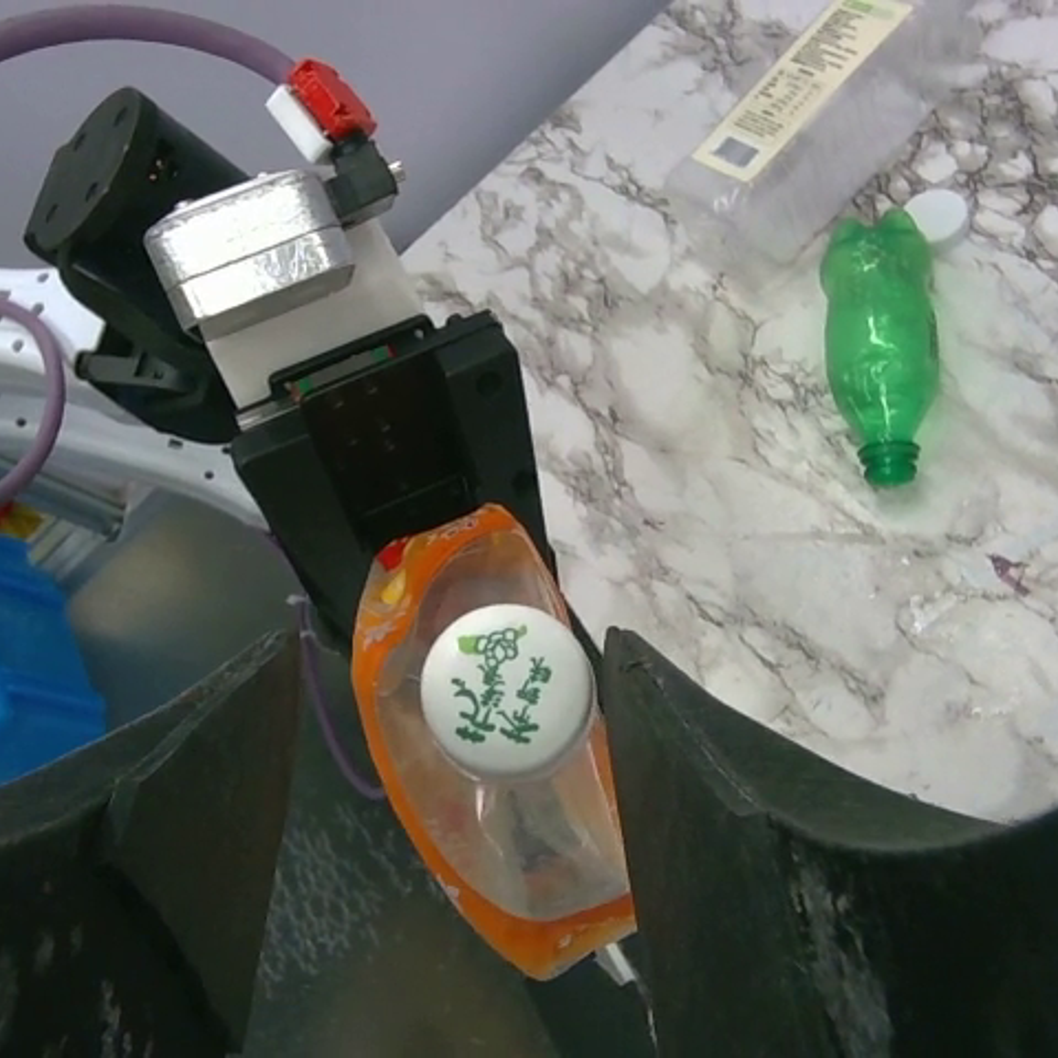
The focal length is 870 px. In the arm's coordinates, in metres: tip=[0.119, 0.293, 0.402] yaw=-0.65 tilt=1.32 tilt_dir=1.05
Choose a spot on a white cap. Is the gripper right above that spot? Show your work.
White cap: at (508, 673)
Spot straight below the gripper: (449, 648)
Error right in the picture ≈ 0.011 m
Error up in the picture ≈ -0.007 m
Picture right, in the arm's axes = (cos(yaw), sin(yaw)) = (cos(-0.65), sin(-0.65)) = (0.796, -0.605)
Picture up, in the arm's axes = (-sin(yaw), cos(yaw)) = (0.605, 0.796)
Move = error right * picture right + error up * picture up = 0.011 * (0.796, -0.605) + (-0.007) * (0.605, 0.796) = (0.005, -0.012) m
New position = tip + move = (0.119, 0.293) + (0.005, -0.012) = (0.124, 0.281) m
Length of the move = sqrt(0.005^2 + (-0.012)^2) = 0.013 m
Lined up (within 0.02 m)? 0.013 < 0.02, so yes
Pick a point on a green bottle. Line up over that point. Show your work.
Green bottle: at (876, 270)
Spot straight below the gripper: (449, 648)
Error right in the picture ≈ 0.090 m
Error up in the picture ≈ 0.290 m
Picture right, in the arm's axes = (cos(yaw), sin(yaw)) = (cos(-0.65), sin(-0.65)) = (0.796, -0.605)
Picture up, in the arm's axes = (-sin(yaw), cos(yaw)) = (0.605, 0.796)
Move = error right * picture right + error up * picture up = 0.090 * (0.796, -0.605) + 0.290 * (0.605, 0.796) = (0.247, 0.176) m
New position = tip + move = (0.119, 0.293) + (0.247, 0.176) = (0.366, 0.469) m
Length of the move = sqrt(0.247^2 + 0.176^2) = 0.303 m
Already lined up (within 0.02 m)? 0.303 >= 0.02, so no
